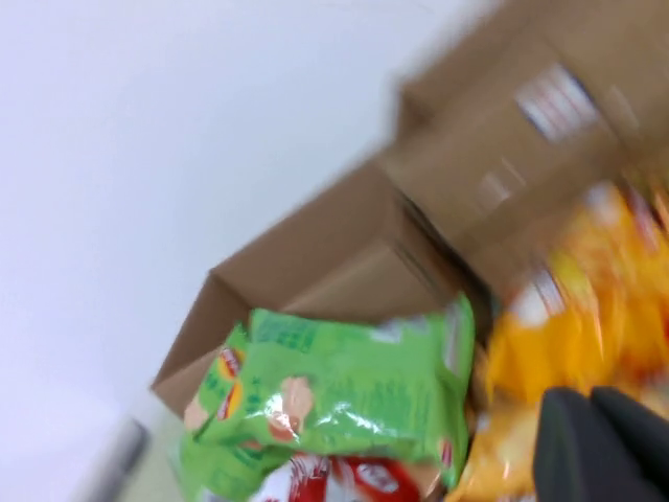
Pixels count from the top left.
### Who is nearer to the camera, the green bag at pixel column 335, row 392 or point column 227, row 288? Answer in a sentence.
In the comparison between the green bag at pixel column 335, row 392 and point column 227, row 288, the closer to the camera is the green bag at pixel column 335, row 392.

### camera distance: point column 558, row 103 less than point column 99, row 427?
yes

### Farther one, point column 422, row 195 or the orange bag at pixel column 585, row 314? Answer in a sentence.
Of point column 422, row 195 and the orange bag at pixel column 585, row 314, the one sitting further away is point column 422, row 195.

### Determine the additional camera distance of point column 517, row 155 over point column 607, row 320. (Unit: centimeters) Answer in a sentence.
The range offset of point column 517, row 155 beyond point column 607, row 320 is 6 cm.

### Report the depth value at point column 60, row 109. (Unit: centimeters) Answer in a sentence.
In camera coordinates, point column 60, row 109 has a depth of 70 cm.

